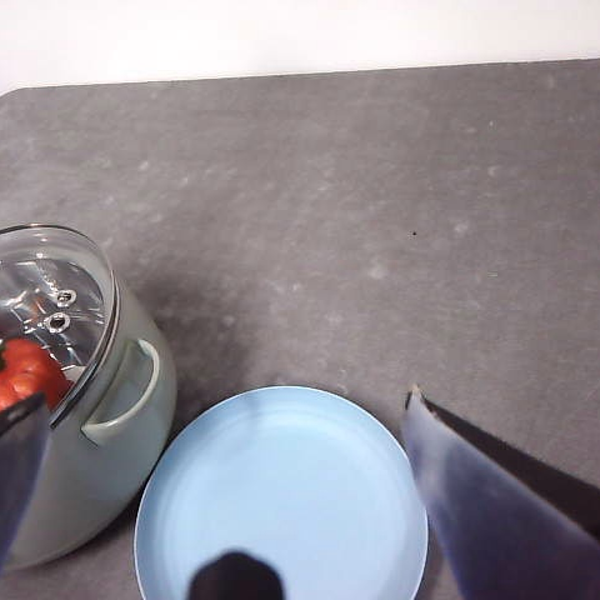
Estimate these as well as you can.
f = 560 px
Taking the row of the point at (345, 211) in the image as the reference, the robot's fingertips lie below it.
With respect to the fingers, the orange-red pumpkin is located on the left.
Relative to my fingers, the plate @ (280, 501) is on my right.
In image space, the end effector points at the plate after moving down.
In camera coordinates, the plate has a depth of 40.9 cm.
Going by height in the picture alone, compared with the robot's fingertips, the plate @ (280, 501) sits lower.
